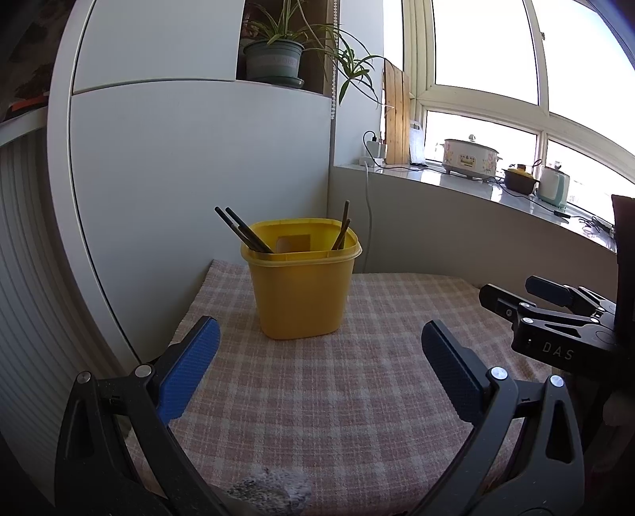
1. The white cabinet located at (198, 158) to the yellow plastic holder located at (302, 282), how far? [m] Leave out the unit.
0.295
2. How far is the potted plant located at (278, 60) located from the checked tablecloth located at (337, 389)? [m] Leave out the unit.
0.629
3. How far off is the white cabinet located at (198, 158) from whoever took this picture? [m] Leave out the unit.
0.375
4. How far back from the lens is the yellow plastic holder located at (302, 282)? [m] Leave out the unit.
0.278
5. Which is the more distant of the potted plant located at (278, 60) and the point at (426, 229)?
point at (426, 229)
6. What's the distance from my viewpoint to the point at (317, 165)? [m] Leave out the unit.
0.634
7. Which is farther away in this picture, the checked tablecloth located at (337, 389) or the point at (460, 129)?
point at (460, 129)
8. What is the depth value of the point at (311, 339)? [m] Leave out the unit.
0.332
